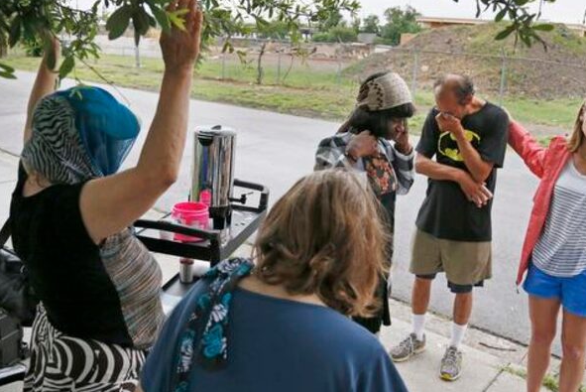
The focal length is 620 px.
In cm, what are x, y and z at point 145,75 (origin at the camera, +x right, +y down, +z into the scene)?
(-587, -478, 2486)

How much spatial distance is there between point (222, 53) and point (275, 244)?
991mm

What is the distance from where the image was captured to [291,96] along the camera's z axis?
20128mm

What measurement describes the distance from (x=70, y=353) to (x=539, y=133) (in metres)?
15.2

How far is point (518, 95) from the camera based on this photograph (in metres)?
25.1

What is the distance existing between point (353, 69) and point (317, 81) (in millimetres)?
6374

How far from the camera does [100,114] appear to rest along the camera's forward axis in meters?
1.70

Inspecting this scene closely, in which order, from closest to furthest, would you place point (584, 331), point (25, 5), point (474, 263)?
point (25, 5), point (584, 331), point (474, 263)

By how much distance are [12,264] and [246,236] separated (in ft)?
3.51

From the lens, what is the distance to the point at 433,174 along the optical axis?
337 cm

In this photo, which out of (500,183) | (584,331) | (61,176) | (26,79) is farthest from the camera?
(26,79)

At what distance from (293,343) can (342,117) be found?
15099 mm

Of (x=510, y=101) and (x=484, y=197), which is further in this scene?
(x=510, y=101)

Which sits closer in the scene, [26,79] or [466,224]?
[466,224]

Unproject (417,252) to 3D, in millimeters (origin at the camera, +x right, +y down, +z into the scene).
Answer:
(726, 328, 3599)

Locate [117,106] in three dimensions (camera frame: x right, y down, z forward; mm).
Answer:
(-480, -245, 1715)

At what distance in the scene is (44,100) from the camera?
1719 mm

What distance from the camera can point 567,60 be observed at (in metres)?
29.1

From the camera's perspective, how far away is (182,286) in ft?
11.9

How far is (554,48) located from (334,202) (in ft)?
99.5

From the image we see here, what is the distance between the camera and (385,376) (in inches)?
49.4

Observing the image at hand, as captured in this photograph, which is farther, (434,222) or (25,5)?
(434,222)

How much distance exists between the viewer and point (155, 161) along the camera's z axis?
1.51 meters
